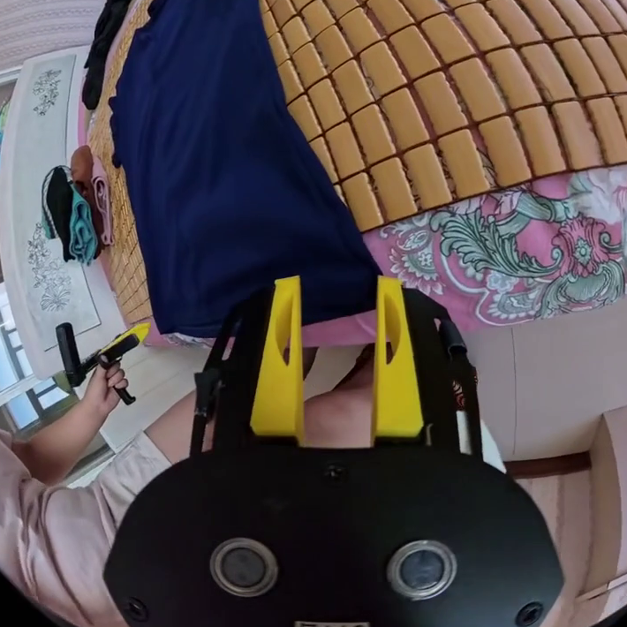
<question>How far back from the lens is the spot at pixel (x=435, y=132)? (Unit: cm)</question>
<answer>Approximately 11.3 cm.</answer>
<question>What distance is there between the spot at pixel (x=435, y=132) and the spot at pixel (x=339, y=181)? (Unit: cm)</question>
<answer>Just about 7.9 cm.</answer>
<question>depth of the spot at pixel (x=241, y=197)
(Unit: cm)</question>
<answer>Around 21.2 cm.</answer>
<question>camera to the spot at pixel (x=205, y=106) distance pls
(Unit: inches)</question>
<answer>The camera is 7.8 in from the spot at pixel (x=205, y=106).</answer>
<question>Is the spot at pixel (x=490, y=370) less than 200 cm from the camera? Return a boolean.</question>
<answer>True</answer>
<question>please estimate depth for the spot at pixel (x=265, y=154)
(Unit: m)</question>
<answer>That's 0.187 m.</answer>
